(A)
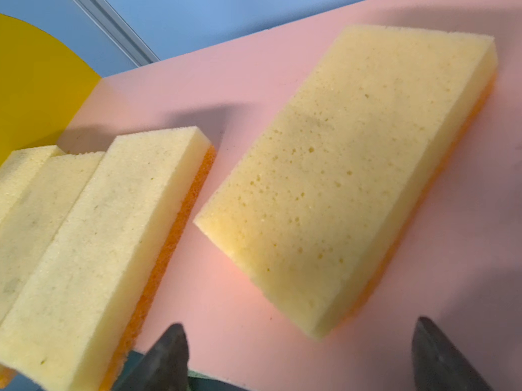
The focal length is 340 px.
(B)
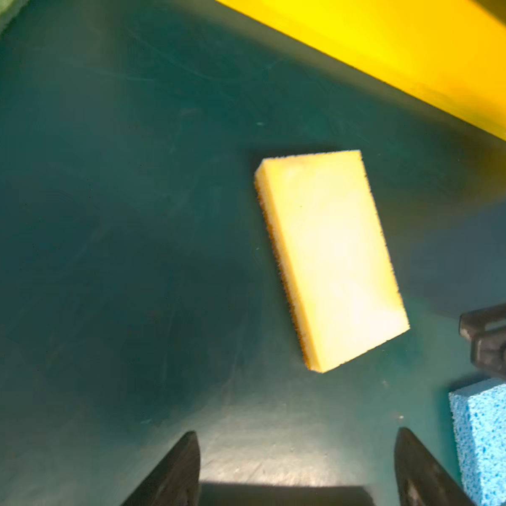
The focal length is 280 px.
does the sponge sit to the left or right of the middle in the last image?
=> right
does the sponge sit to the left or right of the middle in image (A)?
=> right
